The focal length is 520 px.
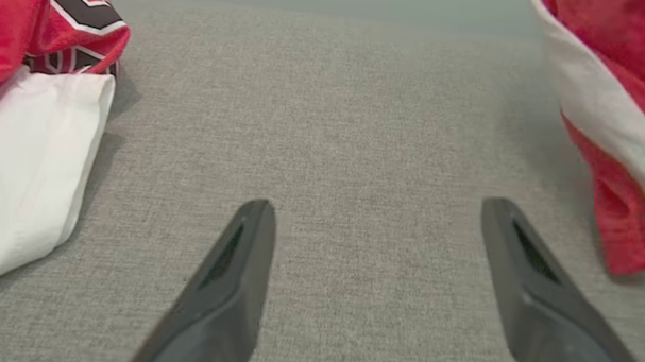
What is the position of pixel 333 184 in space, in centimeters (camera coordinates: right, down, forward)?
(0.5, 0.2, 24.1)

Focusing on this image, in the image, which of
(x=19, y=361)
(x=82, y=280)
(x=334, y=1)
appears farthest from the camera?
(x=334, y=1)

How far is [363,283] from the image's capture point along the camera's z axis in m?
0.199

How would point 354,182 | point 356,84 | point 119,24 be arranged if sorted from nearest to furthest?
point 354,182, point 119,24, point 356,84

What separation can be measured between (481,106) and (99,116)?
0.203 m

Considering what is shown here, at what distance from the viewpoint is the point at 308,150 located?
0.851 feet

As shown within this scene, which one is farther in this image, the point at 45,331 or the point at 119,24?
the point at 119,24

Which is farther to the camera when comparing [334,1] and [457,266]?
[334,1]

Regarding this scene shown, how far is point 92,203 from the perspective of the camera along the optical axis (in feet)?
0.739

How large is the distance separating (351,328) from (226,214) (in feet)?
0.239

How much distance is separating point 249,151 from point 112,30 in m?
0.088

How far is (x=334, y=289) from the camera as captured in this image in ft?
0.645

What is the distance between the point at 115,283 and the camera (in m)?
0.196

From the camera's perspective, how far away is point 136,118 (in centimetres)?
27.5

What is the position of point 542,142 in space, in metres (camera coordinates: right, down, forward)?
(0.122, -0.021, 0.279)

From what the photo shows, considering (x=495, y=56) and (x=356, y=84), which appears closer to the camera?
(x=356, y=84)

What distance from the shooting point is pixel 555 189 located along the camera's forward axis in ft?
0.809

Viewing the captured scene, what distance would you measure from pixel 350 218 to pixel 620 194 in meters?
0.113

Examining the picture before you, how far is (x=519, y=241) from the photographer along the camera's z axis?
0.285ft

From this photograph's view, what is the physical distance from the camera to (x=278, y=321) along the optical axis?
0.187 metres

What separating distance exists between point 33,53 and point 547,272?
24.6cm

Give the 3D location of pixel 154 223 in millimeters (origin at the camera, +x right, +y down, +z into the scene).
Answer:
(-66, 17, 218)

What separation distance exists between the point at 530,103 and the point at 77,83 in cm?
24.6
